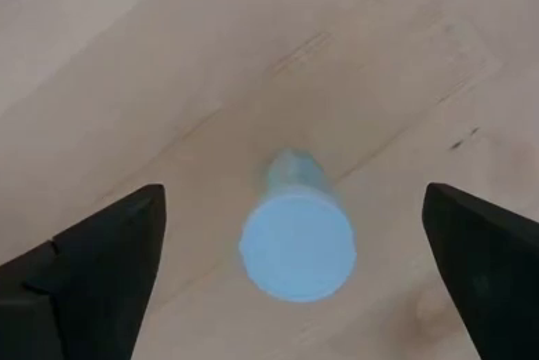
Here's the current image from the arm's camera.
Measured at the fingertips, my distance to the green bottle is 1 centimetre.
